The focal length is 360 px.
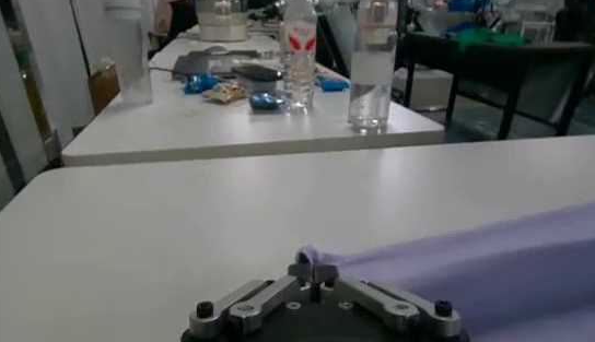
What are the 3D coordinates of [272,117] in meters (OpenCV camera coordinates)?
(-0.044, -0.095, 0.646)

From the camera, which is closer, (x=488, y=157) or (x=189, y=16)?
(x=488, y=157)

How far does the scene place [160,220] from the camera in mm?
335

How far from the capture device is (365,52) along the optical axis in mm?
560

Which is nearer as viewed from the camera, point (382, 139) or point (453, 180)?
point (453, 180)

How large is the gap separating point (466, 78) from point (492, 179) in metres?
2.303

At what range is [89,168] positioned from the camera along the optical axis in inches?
17.07

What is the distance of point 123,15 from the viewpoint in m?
0.647

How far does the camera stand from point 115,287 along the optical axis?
253 mm

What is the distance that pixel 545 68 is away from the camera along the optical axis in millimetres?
2403

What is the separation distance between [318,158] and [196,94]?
44.6 cm

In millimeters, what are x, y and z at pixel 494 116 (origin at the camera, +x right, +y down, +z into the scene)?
(1891, -521, 3493)

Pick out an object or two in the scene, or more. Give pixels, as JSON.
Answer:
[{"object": "purple fabric", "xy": [509, 266]}]

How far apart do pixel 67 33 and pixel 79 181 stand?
2.362 metres

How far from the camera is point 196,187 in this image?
1.301ft

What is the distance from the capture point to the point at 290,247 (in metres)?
0.302

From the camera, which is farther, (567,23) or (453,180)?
(567,23)

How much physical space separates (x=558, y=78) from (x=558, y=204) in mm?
2497
